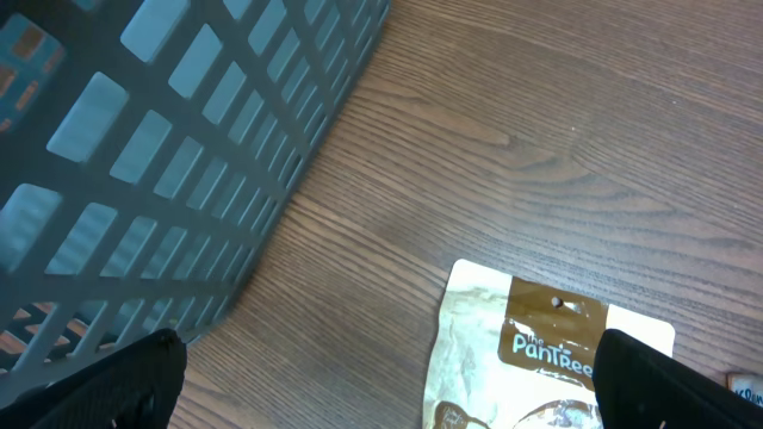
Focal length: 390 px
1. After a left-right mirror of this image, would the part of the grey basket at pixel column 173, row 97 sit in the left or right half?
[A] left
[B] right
B
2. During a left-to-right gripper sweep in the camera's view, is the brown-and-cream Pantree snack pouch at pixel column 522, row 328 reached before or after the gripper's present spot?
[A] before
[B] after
B
